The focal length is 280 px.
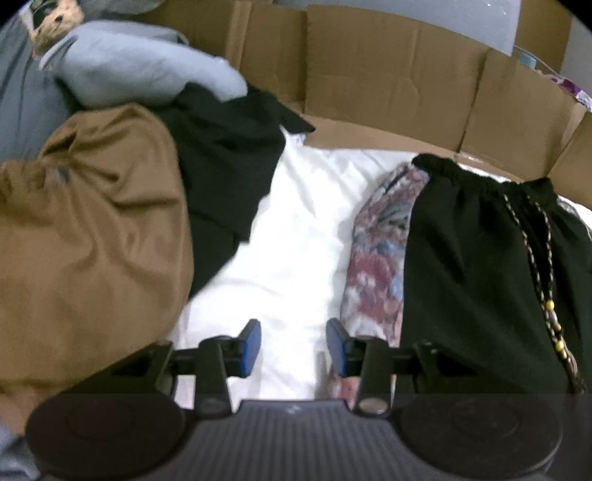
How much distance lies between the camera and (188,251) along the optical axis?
0.19m

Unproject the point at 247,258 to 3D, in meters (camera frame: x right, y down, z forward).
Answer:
(-0.039, -0.002, 0.225)

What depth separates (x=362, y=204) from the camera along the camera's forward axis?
11.04 inches

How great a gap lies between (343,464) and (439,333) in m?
0.18

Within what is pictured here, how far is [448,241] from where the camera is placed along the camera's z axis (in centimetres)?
22.3

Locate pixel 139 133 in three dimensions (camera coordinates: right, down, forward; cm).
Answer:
(-13.0, -10.7, 18.6)

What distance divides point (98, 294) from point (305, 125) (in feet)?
1.21

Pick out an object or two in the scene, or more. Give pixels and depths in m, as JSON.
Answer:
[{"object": "patterned garment", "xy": [381, 255], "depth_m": 0.217}, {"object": "white sheet", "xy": [289, 241], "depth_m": 0.241}, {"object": "brown garment", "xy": [93, 241], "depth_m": 0.162}]

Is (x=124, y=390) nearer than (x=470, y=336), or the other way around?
(x=124, y=390)

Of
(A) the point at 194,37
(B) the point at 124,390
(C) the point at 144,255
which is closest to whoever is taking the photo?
(B) the point at 124,390

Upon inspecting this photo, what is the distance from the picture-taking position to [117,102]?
0.20 meters

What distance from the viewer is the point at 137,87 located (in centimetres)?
19.3

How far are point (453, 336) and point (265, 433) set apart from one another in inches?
7.53

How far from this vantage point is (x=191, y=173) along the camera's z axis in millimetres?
211

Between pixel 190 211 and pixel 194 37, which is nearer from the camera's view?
pixel 190 211

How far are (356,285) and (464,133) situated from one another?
395 millimetres

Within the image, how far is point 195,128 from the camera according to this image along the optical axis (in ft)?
0.70

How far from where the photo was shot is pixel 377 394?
63mm
